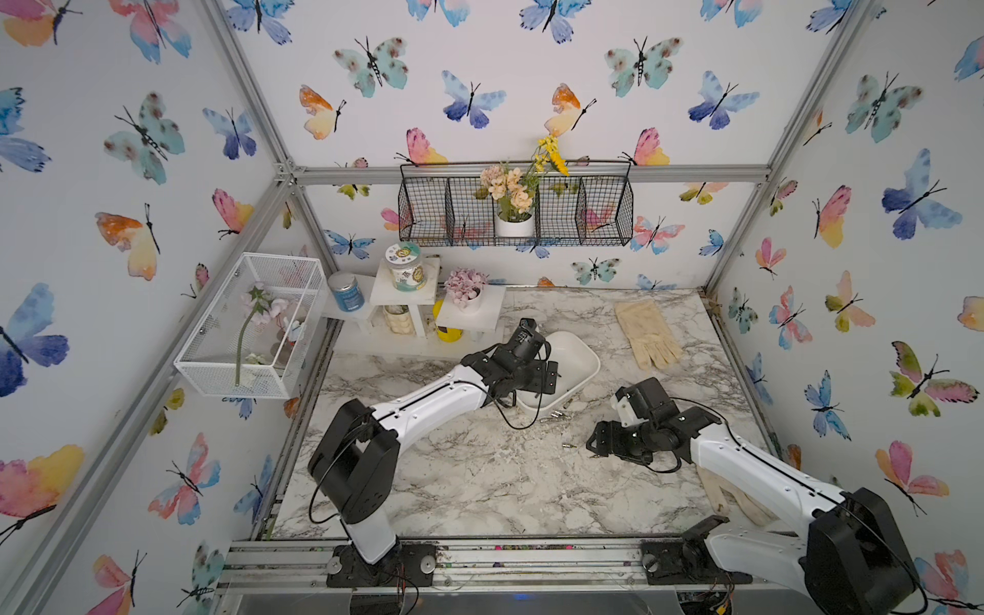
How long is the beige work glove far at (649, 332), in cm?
22.9
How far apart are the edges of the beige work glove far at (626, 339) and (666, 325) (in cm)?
14.0
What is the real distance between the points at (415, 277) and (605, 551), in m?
0.703
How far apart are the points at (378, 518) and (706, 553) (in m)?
0.537
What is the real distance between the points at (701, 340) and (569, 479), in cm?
57.3
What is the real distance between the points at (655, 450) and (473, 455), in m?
0.406
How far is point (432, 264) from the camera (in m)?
0.973
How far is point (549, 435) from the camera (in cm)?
93.0
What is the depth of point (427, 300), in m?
0.897
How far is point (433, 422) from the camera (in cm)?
53.2
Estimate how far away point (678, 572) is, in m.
0.742
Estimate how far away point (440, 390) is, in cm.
55.1
